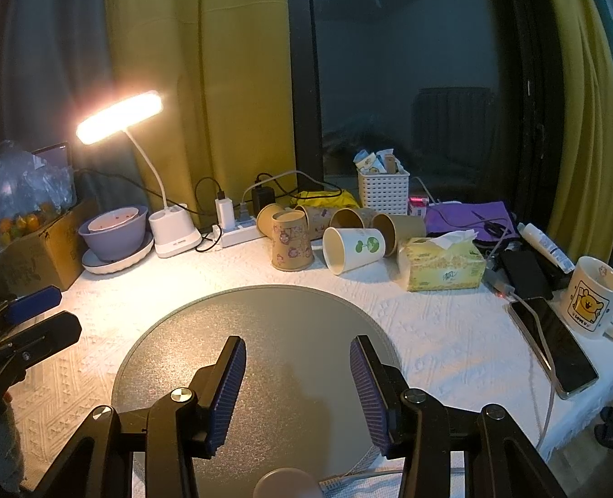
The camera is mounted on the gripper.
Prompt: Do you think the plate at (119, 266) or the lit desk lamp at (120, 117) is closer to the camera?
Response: The lit desk lamp

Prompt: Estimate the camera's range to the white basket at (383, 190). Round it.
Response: 55 cm

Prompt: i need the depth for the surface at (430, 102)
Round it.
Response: 71 cm

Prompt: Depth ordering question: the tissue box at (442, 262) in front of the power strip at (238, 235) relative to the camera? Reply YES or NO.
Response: YES

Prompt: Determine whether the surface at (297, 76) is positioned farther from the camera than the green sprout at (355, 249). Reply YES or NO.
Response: YES

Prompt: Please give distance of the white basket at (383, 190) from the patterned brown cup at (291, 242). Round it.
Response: 24 cm

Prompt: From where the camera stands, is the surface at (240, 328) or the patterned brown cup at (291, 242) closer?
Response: The surface at (240, 328)

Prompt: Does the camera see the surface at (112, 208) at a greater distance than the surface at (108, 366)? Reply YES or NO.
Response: YES

